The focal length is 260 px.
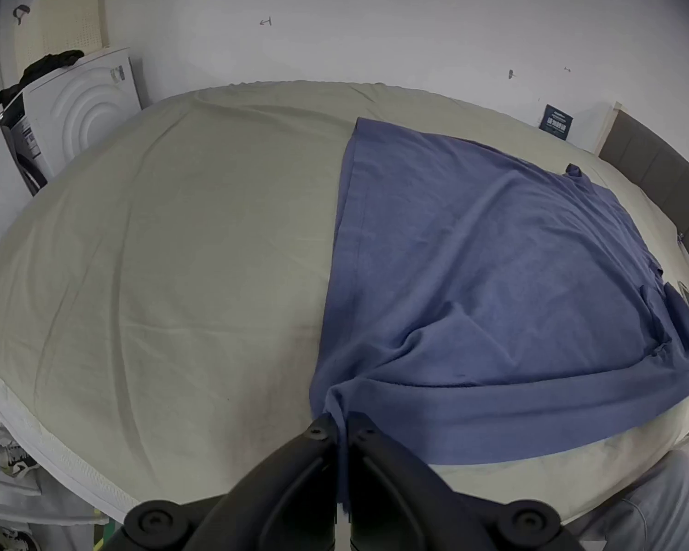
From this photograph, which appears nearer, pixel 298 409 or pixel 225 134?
pixel 298 409

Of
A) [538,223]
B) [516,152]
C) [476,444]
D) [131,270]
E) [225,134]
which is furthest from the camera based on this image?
[516,152]

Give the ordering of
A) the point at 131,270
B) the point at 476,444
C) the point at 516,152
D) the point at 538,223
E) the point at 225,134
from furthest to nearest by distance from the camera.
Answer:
1. the point at 516,152
2. the point at 225,134
3. the point at 538,223
4. the point at 131,270
5. the point at 476,444

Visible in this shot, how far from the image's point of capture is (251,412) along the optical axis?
0.133 m

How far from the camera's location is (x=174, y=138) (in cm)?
39.4

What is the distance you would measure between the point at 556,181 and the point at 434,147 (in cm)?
24.4

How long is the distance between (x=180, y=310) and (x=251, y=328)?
0.062 meters

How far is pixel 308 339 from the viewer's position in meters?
0.165

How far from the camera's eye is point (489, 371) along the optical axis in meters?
0.156

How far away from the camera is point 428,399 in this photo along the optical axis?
14.0cm

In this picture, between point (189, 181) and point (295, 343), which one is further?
point (189, 181)

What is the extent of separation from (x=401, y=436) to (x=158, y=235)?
27.9 cm

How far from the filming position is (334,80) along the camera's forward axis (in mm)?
867

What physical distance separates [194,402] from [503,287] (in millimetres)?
250

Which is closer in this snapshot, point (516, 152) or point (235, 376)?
point (235, 376)

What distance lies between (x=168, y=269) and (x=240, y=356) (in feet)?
0.372

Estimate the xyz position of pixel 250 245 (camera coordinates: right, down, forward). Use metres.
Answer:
(-0.081, -0.027, 0.215)

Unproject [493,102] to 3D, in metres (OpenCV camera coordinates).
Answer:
(0.633, -0.759, 0.855)

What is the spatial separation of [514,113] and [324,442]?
1.351 metres

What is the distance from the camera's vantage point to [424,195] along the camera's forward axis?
0.272 meters

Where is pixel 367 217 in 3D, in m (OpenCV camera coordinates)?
(0.022, -0.055, 0.242)

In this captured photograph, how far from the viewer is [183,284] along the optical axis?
0.615ft

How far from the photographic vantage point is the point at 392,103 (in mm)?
563
